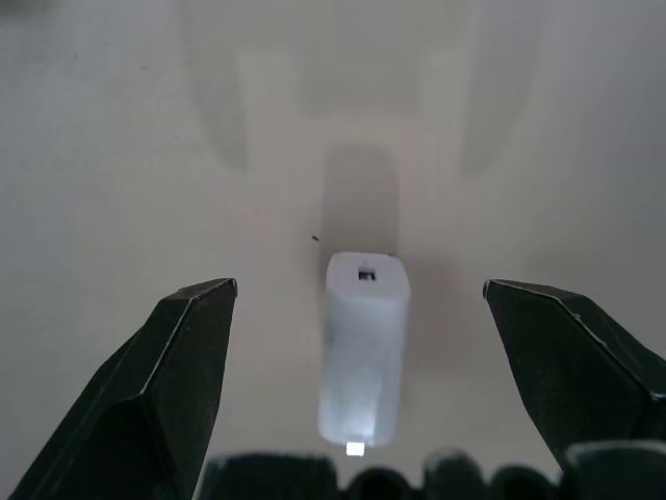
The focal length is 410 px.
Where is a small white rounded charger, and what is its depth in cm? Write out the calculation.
Position in the image: (364, 349)
Edge pixels: (359, 443), (370, 253)
Size in the image = √((370 - 359)² + (443 - 253)²) = 190 px
Physical size ≈ 5.7 cm
Depth = focal length × physical size / size in the image = 410 × 5.7 / 190 = 12.3 cm
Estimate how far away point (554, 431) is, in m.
0.077
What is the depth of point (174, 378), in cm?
6.6
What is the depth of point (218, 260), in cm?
14.4
